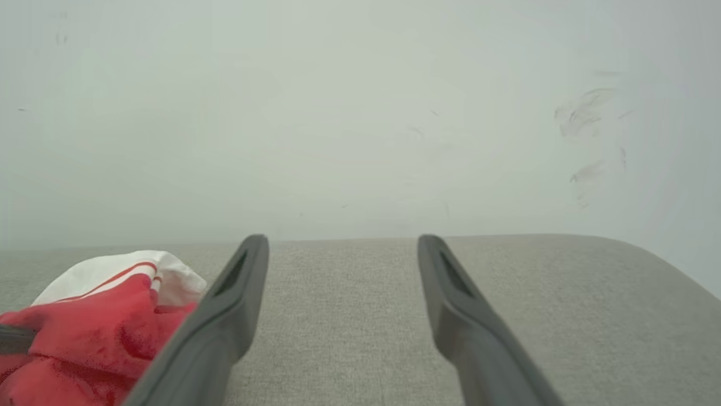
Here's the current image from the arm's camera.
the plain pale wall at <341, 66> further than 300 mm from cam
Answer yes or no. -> yes
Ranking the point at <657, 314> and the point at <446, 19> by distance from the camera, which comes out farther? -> point at <446, 19>
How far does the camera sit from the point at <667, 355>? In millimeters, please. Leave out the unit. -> 274
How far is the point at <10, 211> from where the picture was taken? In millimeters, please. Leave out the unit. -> 609
